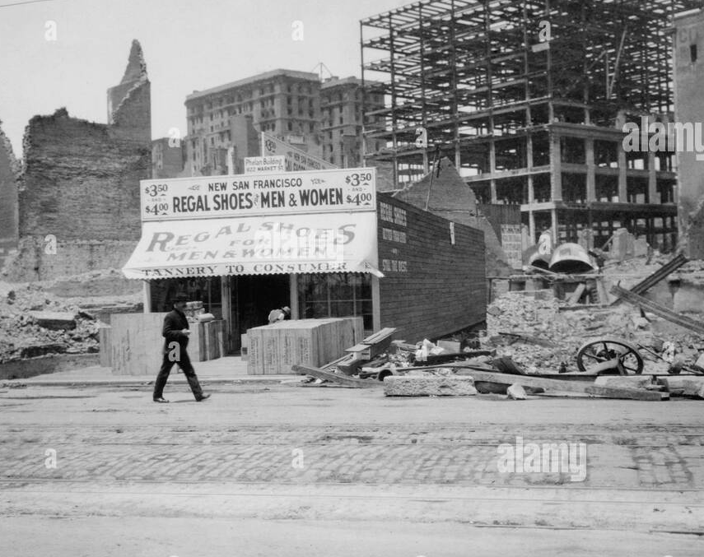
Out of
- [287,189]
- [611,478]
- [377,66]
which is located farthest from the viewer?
[377,66]

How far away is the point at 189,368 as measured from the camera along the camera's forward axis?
13.4 meters

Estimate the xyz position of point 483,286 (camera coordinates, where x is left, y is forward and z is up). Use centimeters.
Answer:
(-563, 3640, -36)

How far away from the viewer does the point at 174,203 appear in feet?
67.1

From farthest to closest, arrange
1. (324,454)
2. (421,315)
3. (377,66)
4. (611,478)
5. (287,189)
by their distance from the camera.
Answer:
1. (377,66)
2. (421,315)
3. (287,189)
4. (324,454)
5. (611,478)

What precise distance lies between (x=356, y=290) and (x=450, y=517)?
46.7ft

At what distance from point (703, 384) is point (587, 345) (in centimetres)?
254

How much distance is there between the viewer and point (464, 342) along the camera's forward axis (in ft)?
87.0

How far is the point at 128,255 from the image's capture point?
135 ft

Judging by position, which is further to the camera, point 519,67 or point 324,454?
point 519,67

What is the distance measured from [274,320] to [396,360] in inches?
127

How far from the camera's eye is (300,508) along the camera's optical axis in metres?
6.58

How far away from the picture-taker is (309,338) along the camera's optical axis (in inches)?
672

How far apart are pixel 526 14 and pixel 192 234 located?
43.5 m

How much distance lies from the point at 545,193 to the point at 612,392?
60159 millimetres

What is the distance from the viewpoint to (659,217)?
2991 inches

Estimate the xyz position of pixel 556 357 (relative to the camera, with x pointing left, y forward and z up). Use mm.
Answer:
(-4749, 19879, -1847)

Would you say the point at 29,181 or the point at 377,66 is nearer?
the point at 29,181

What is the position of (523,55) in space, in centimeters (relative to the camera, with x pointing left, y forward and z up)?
(-1279, 6386, 1673)

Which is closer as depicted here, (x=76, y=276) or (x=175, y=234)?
(x=175, y=234)

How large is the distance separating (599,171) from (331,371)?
58.0 metres

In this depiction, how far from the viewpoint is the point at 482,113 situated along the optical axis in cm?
6876

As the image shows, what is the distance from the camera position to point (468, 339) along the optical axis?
29.6 metres
